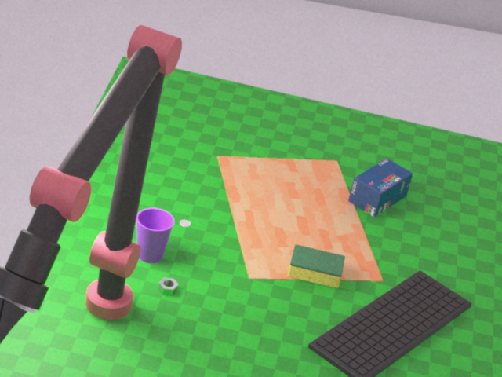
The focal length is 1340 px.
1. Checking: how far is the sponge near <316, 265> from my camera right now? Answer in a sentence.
The distance from the camera to the sponge near <316, 265> comes out to 2.63 meters.
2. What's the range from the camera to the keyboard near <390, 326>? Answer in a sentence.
The estimated depth of the keyboard near <390, 326> from the camera is 2.55 meters.
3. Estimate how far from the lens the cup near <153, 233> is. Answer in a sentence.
Judging by eye, the cup near <153, 233> is 2.56 meters from the camera.
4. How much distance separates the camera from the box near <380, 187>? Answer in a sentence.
The box near <380, 187> appears at a camera distance of 2.84 meters.
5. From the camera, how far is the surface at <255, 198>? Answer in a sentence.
The photo places the surface at <255, 198> at a depth of 2.85 meters.
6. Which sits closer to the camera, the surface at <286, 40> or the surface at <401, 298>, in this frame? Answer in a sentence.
For the surface at <286, 40> versus the surface at <401, 298>, closer to the camera is the surface at <401, 298>.
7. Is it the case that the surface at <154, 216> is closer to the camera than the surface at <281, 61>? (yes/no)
yes
